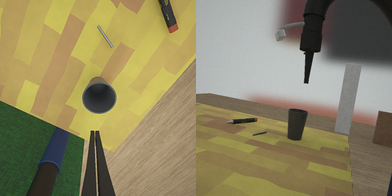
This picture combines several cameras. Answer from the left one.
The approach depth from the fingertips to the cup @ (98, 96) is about 7 inches.
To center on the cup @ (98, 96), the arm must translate right.
